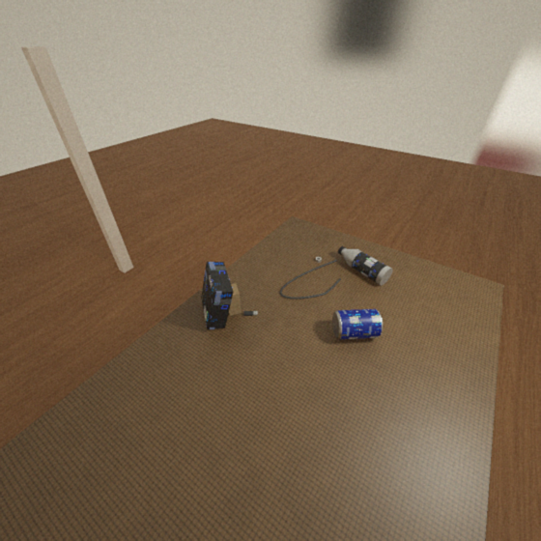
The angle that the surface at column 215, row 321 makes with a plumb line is 0 deg.
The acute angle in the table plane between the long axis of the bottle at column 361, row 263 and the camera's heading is 39 deg.
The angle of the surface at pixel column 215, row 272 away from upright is 76 deg.
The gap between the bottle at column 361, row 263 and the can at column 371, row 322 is 14.8 centimeters.
